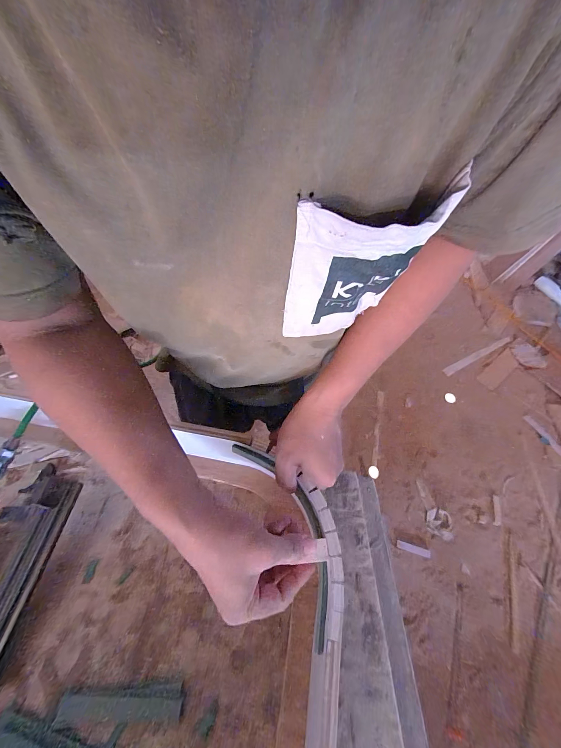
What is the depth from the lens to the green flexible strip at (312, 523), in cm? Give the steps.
Edge pixels: (237, 443), (323, 652)
Physical size across the line of sight ≈ 26.0 cm
Size in the image = √((323 - 237)² + (652 - 443)²) = 226 px
Focal length ≈ 280 px
Distance from the camera = focal length × physical size / size in the image = 280 × 26.0 / 226 = 32.2 cm
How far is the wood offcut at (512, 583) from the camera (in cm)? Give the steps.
Edge pixels: (510, 529), (513, 653)
Physical size across the line of sight ≈ 44.9 cm
Size in the image = √((513 - 510)² + (653 - 529)²) = 124 px
Distance from the camera = focal length × physical size / size in the image = 280 × 44.9 / 124 = 101.4 cm
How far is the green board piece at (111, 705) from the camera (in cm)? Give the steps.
Edge pixels: (58, 705), (183, 700)
Physical size across the line of sight ≈ 13.0 cm
Size in the image = √((183 - 58)² + (705 - 700)²) = 125 px
Distance from the camera = focal length × physical size / size in the image = 280 × 13.0 / 125 = 29.1 cm
